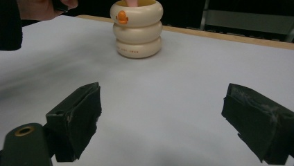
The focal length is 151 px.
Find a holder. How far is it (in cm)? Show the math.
Position in the image: (138, 31)
Edge pixels: (113, 29), (161, 29)
Span in pixels = 161 - 113 = 48 px
Actual span ≈ 9.5 cm
Depth = focal length · actual span / span in pixels = 151 · 9.5 / 48 = 29.9 cm
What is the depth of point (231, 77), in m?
0.256
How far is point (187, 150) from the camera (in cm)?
16.1
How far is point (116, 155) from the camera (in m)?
0.159
